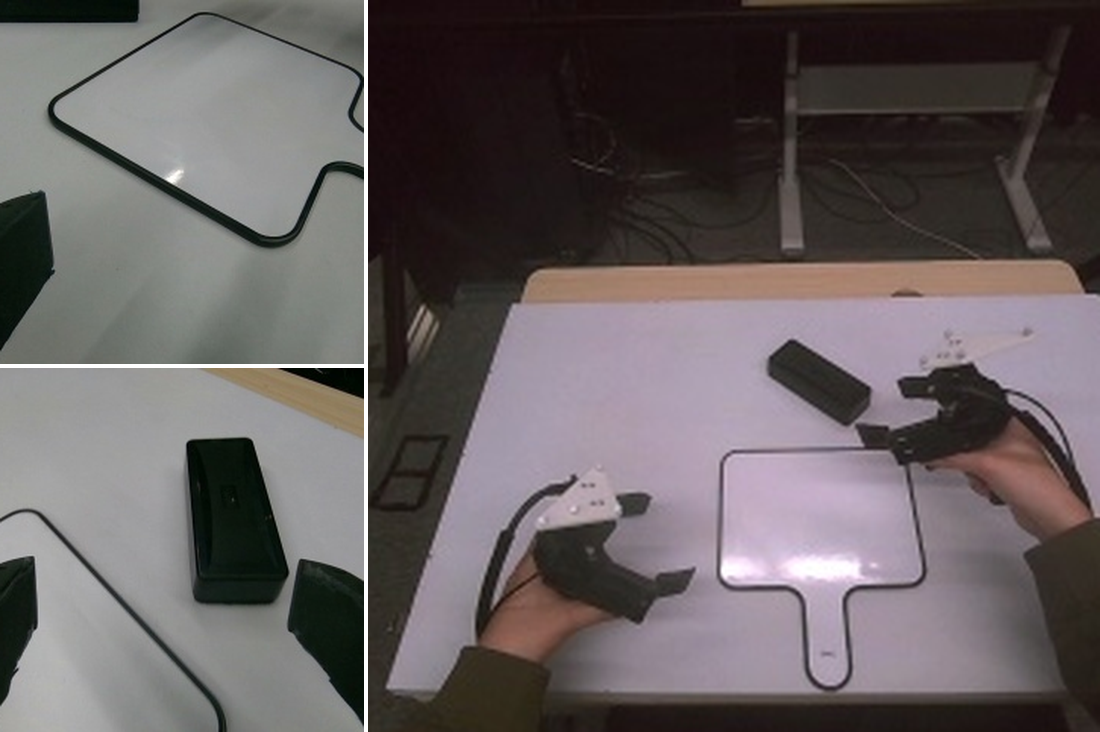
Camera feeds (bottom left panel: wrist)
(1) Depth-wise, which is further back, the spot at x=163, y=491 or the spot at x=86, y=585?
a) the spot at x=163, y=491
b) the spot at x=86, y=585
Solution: a
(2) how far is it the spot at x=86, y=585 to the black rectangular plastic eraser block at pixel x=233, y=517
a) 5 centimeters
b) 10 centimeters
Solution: b
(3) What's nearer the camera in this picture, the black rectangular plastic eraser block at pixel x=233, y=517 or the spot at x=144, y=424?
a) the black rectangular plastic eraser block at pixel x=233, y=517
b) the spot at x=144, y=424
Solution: a
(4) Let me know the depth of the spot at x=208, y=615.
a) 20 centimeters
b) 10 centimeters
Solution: a
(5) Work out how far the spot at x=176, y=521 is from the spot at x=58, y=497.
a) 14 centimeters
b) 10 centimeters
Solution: b
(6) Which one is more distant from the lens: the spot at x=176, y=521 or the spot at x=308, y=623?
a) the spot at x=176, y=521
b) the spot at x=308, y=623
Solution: a
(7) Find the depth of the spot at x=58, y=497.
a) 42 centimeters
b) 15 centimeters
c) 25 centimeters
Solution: c
